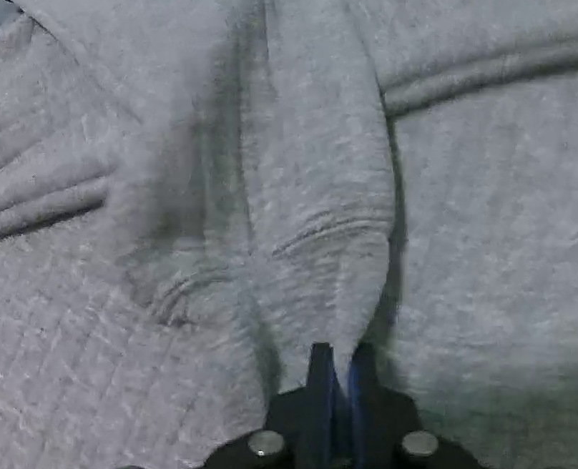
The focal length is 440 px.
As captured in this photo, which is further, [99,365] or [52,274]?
[52,274]

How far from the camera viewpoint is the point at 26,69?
0.243m

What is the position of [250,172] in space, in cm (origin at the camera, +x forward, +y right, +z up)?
(15.8, -1.4, 2.2)

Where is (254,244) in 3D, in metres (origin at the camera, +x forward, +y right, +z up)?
(0.149, -0.012, -0.003)

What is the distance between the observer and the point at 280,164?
0.503 ft

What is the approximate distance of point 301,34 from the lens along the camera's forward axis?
17.1cm

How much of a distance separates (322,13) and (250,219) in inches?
3.85

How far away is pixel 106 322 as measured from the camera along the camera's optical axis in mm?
160

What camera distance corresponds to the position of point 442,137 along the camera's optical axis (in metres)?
0.145

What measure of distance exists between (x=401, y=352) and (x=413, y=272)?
0.025 m

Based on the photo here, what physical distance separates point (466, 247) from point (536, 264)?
0.074 ft

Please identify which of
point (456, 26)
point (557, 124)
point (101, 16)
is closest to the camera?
point (557, 124)

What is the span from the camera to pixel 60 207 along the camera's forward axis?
0.186 metres

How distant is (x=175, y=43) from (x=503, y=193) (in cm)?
15.2

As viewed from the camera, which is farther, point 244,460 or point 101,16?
point 101,16

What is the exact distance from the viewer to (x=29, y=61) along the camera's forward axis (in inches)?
9.73

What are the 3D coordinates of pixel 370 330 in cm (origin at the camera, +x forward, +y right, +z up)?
(13.2, 2.5, -3.0)

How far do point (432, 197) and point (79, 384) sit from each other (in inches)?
5.81

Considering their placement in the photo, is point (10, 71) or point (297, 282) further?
point (10, 71)

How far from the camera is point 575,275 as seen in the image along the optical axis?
0.112 m

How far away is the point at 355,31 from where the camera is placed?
0.167m

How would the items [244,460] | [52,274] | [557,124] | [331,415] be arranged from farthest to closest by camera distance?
1. [52,274]
2. [557,124]
3. [331,415]
4. [244,460]

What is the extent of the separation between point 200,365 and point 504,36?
0.167m
